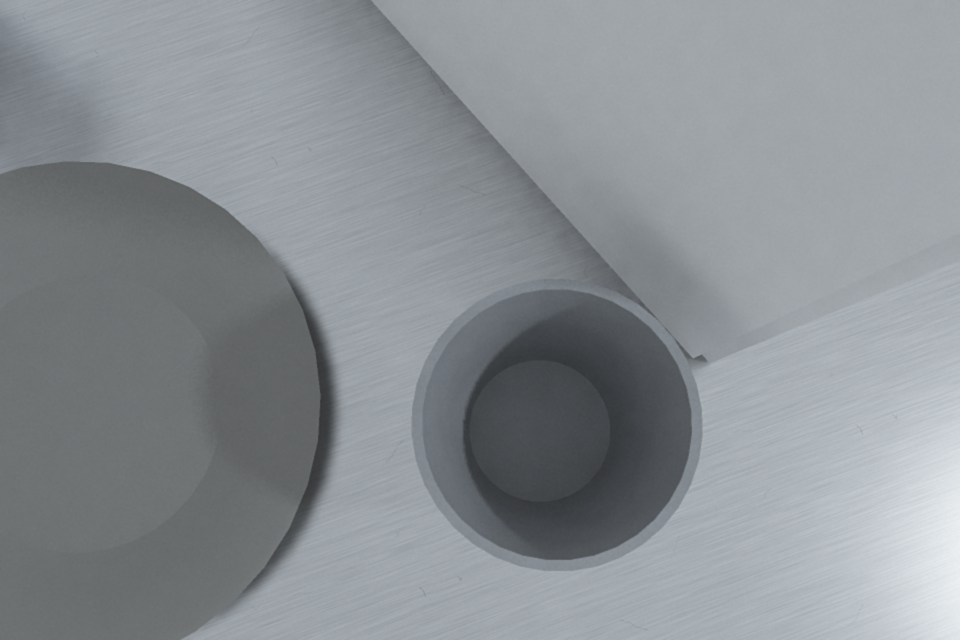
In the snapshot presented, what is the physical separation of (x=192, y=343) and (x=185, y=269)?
0.027 m

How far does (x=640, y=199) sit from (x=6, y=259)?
23.2 centimetres

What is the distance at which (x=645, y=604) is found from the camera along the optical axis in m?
0.347

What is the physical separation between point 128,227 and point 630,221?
18.2cm

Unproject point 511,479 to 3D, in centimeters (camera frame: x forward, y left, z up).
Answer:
(35.0, -1.1, -5.7)

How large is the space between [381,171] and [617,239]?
97mm

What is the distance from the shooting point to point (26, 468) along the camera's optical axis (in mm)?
350

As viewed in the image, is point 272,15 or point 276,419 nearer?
point 276,419

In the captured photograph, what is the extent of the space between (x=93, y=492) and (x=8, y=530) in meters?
0.032

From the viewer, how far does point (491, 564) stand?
13.76 inches

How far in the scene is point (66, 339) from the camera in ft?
1.171

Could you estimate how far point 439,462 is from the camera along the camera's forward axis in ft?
0.936

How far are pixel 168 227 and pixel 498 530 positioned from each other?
0.166 m

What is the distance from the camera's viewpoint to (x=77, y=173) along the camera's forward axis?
34.9cm

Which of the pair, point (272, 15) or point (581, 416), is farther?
point (272, 15)

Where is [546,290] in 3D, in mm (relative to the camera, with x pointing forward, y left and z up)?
(278, -19, 8)

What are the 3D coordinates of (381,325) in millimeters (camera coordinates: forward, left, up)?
(362, 37, -2)

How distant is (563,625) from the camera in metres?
0.346

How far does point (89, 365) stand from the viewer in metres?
0.356

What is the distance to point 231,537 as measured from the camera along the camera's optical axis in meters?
0.337
